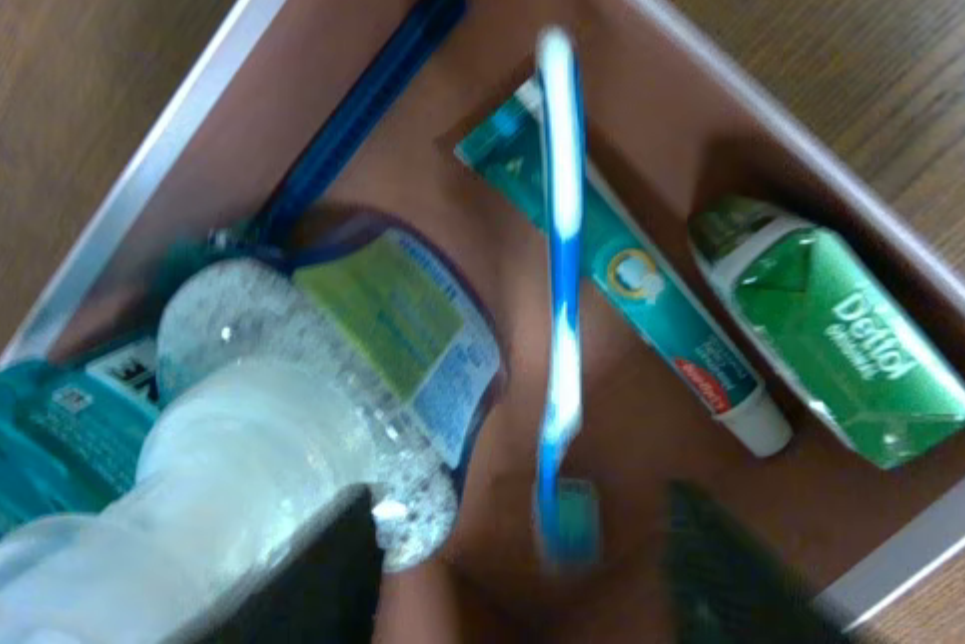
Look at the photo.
To grasp the blue toothbrush near (564, 495), the jaws have to slide right.
Lining my fingers up with the green soap packet near (872, 377) takes a sideways move of 0.072 m to the right.
For the fingertips to be even with the green soap packet near (872, 377), the arm must advance 0.042 m.
Projected onto the approach axis, the distance from the fingertips to the blue toothbrush near (564, 495) comes to 0.117 m.
